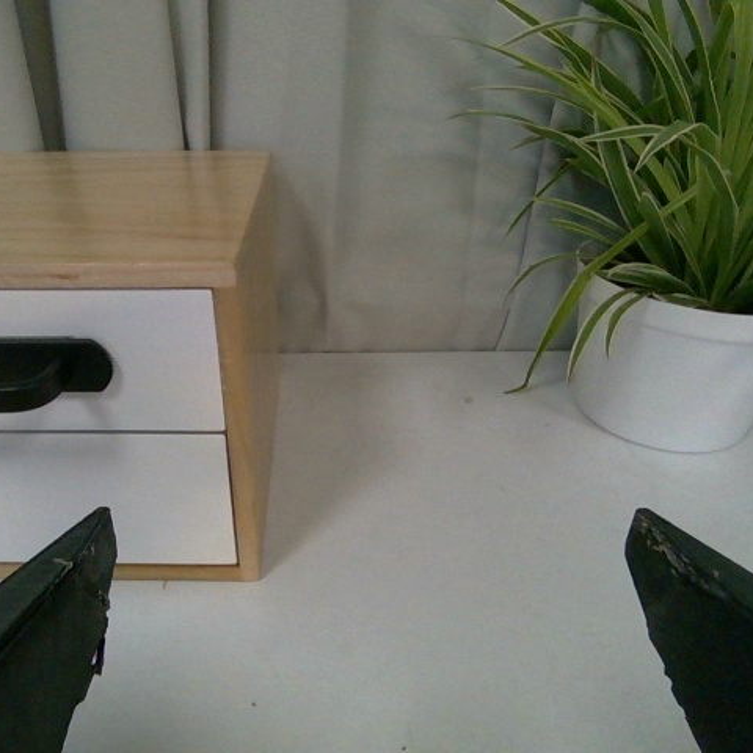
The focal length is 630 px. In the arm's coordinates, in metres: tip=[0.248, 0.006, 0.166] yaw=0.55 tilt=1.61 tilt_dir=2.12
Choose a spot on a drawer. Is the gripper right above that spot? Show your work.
Drawer: pixel (159, 369)
Going straight down, the gripper lands: below the image
Offset right in the image ≈ -0.081 m
Offset up in the image ≈ 0.196 m
Image right, in the arm's axes = (cos(yaw), sin(yaw)) = (cos(0.55), sin(0.55)) = (0.853, 0.523)
Image up, in the arm's axes = (-sin(yaw), cos(yaw)) = (-0.523, 0.853)
Move = offset right · image right + offset up · image up = -0.081 · (0.853, 0.523) + 0.196 · (-0.523, 0.853) = (-0.172, 0.125) m
Goal = tip + move = (0.248, 0.006) + (-0.172, 0.125) = (0.076, 0.131) m
Length of the move = √((-0.172)² + 0.125²) = 0.213 m
Lined up (within 0.02 m)? 0.213 ≥ 0.02, so no
